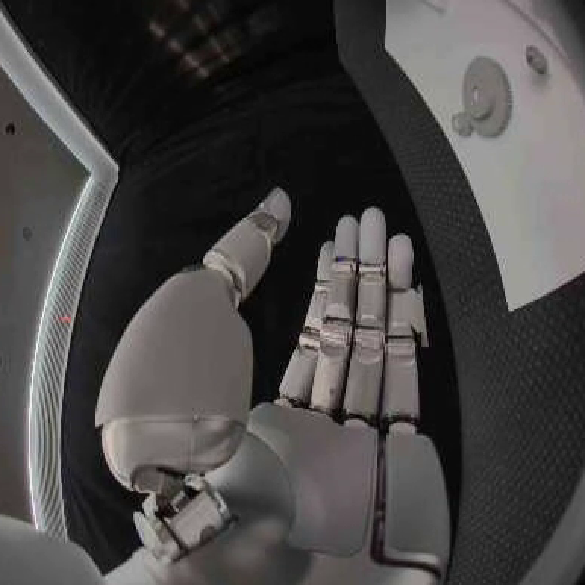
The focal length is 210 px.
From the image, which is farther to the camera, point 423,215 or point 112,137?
point 112,137

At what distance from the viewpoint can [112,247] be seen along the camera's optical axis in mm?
764

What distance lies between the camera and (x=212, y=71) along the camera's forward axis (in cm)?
68.7

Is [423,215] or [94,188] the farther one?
[94,188]

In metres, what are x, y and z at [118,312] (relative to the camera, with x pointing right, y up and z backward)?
(-0.738, -0.077, -0.673)

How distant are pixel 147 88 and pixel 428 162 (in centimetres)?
115.1

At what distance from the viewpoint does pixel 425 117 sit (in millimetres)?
209

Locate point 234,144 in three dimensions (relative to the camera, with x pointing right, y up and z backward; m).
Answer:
(-0.224, 0.476, -0.712)

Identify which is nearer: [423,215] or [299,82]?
[423,215]

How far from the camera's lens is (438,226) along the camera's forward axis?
0.25m

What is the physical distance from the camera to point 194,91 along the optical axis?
0.74 metres

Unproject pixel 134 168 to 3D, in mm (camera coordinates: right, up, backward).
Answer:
(-898, 574, -861)

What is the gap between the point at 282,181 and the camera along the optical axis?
2.050ft

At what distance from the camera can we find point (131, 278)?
690 millimetres

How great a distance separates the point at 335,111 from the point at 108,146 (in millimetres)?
1269

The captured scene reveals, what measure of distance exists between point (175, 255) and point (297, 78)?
2.688 feet

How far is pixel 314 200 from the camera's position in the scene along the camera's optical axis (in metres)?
0.59

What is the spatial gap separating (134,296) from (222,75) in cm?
91.0

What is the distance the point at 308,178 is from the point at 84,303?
1252mm

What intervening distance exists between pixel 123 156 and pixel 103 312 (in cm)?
80.9

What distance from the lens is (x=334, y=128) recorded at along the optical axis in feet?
2.05
